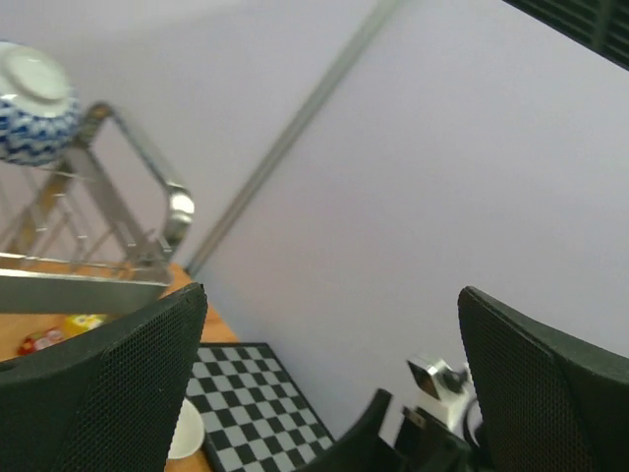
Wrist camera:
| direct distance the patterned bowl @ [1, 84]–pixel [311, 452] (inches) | 29.4 |
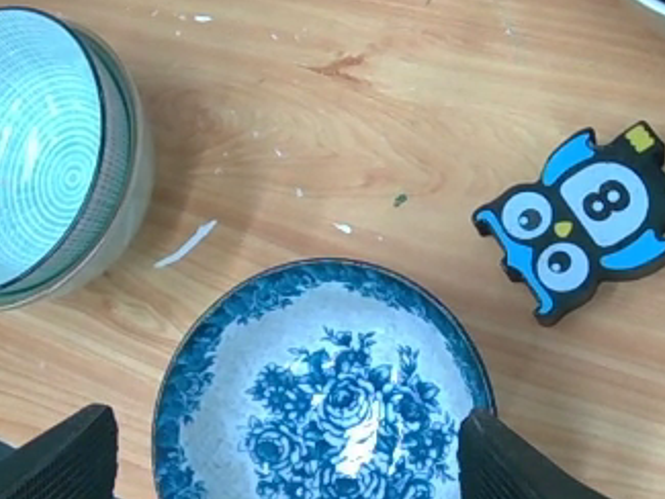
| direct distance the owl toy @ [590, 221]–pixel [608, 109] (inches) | 2.1 |
